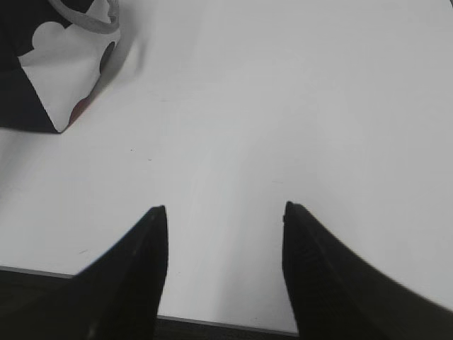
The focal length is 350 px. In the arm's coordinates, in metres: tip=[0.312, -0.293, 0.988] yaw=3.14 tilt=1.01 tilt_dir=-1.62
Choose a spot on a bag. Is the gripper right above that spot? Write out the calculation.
Bag: pixel (57, 45)
Where the gripper would land: (203, 326)
Error right in the image: about -0.171 m
Error up in the image: about 0.280 m
Image right, in the arm's axes = (cos(yaw), sin(yaw)) = (cos(3.14), sin(3.14)) = (-1.000, 0.002)
Image up, in the arm's axes = (-sin(yaw), cos(yaw)) = (-0.002, -1.000)
Move = error right * image right + error up * image up = -0.171 * (-1.000, 0.002) + 0.280 * (-0.002, -1.000) = (0.170, -0.280) m
Target = tip + move = (0.312, -0.293) + (0.170, -0.280) = (0.482, -0.573) m
Length of the move = sqrt(0.170^2 + (-0.280)^2) = 0.328 m
Lined up (within 0.02 m)? 0.328 >= 0.02, so no
